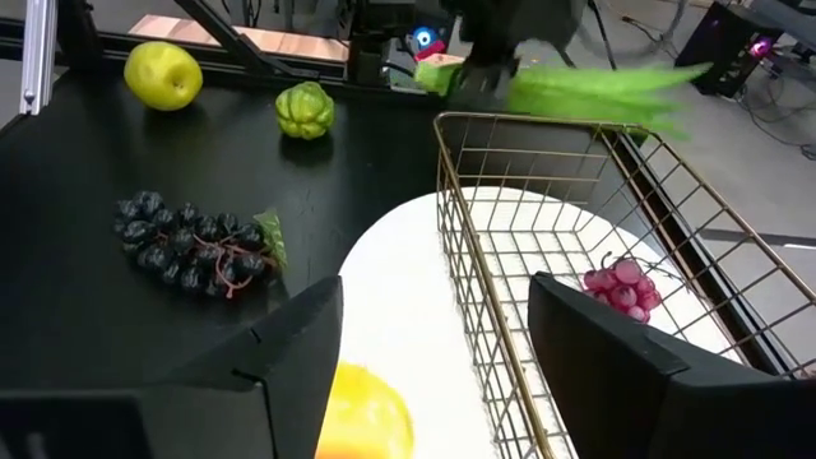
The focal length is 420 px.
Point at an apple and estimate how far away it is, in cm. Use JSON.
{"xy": [162, 70], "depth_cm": 45.4}
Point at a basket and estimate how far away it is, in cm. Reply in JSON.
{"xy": [562, 198], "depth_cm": 49.6}
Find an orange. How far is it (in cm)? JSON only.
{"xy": [366, 432], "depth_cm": 23.6}
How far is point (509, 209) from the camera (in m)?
0.462
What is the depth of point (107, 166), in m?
0.417
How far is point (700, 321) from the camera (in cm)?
38.9
